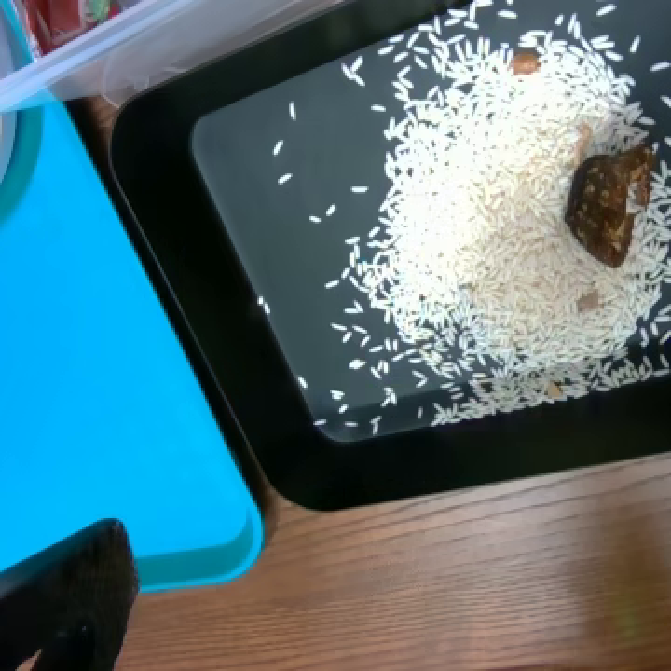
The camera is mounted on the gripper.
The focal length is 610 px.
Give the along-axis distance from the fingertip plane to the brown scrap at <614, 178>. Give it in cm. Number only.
14
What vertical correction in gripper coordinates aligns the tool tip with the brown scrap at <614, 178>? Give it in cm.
3 up
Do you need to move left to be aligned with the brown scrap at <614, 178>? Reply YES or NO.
NO
